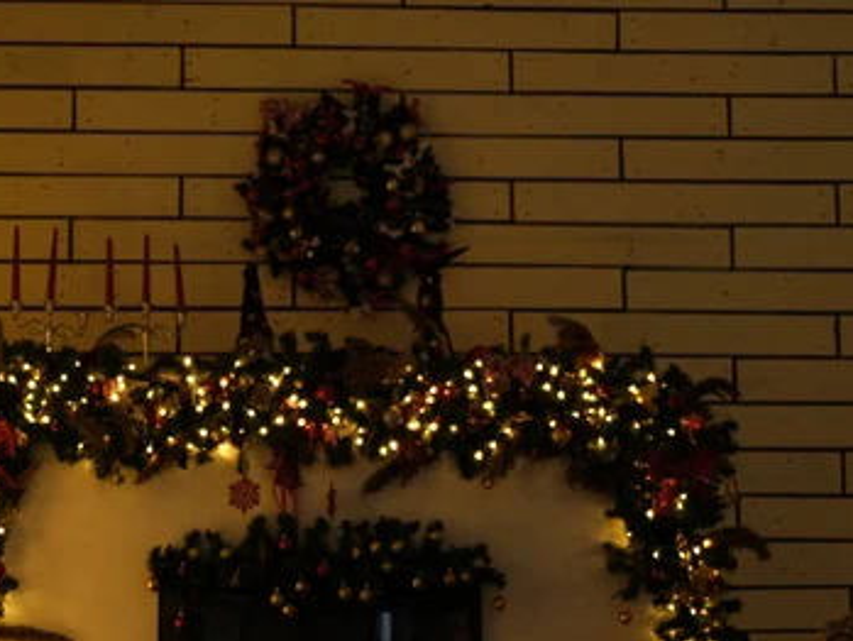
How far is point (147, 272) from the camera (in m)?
7.102
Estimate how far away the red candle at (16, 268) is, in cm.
706.2
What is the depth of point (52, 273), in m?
6.930
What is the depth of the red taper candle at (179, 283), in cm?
700.0
